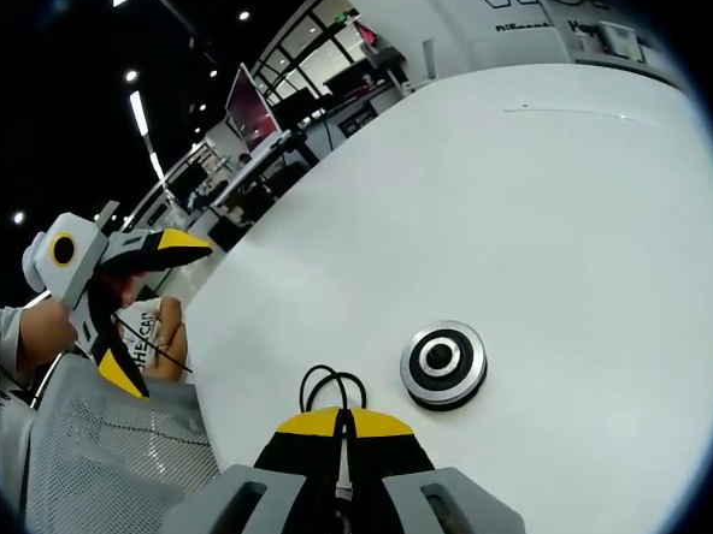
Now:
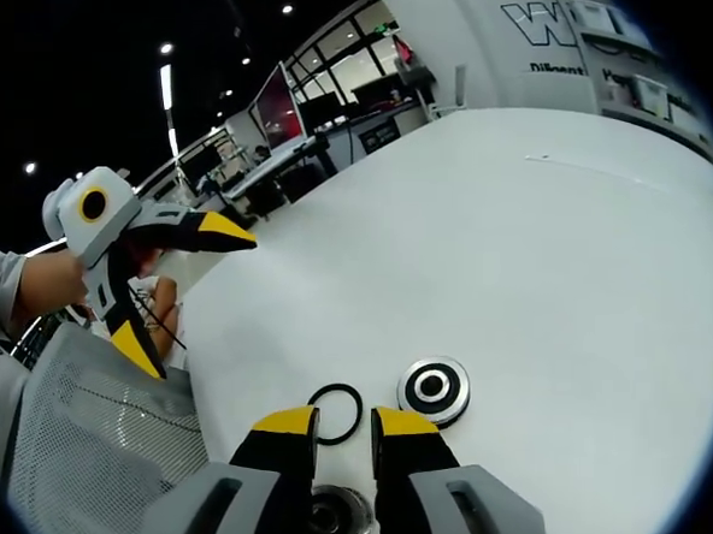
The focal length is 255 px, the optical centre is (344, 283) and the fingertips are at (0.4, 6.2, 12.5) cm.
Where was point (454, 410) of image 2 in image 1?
[470, 383]
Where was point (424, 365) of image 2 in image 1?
[427, 333]
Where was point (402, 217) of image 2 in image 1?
[386, 189]
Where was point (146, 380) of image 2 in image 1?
[151, 401]
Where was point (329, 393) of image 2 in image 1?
[329, 383]
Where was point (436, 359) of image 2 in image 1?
[441, 325]
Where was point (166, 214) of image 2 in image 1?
[131, 241]
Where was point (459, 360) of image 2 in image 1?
[467, 323]
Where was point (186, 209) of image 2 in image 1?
[147, 232]
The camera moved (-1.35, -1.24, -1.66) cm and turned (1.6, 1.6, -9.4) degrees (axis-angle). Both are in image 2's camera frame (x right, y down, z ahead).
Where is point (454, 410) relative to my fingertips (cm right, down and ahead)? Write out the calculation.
Match in image 1: (470, 383)
Lens distortion: too large to triangulate
Depth by eye ≈ 11.3 cm
Right of the camera ≈ 5.8 cm
Down from the camera ≈ 6.7 cm
Offset = (right, down, depth) - fingertips = (5.8, 6.7, 11.3) - (0.4, 6.2, 12.5) = (5.4, 0.5, -1.2) cm
Is that point where the fingertips would close? no
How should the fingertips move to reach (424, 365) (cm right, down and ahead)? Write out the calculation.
Match in image 1: (427, 333)
Lens distortion: too large to triangulate
Depth by eye ≈ 14.1 cm
Right of the camera ≈ 4.8 cm
Down from the camera ≈ 4.9 cm
Offset = (right, down, depth) - fingertips = (4.8, 4.9, 14.1) - (0.4, 6.2, 12.5) = (4.4, -1.3, 1.6) cm
Is that point where the fingertips would close? no
